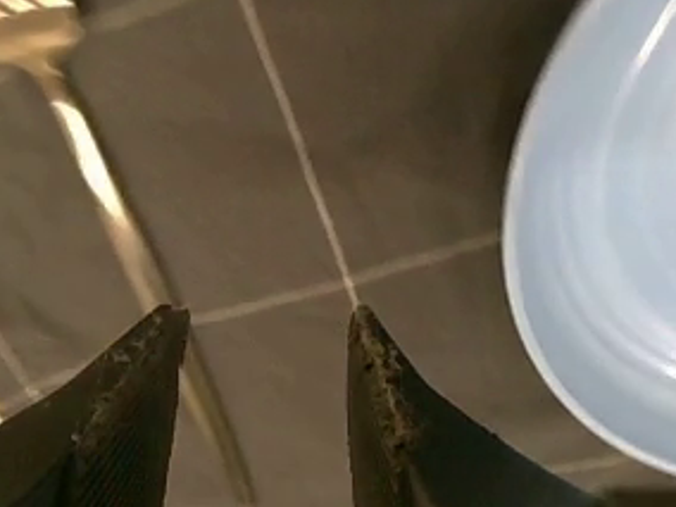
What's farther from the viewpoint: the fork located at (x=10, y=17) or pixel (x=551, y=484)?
Between the fork located at (x=10, y=17) and pixel (x=551, y=484), the one lying at greater depth is the fork located at (x=10, y=17).

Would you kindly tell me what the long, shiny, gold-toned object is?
A fork.

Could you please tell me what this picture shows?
It shows a gripper's two dark fingers over a brownish-grey surface with pale crossing lines, with a gold-toned fork on the left and part of a round, pale bluish-white dish on the right.

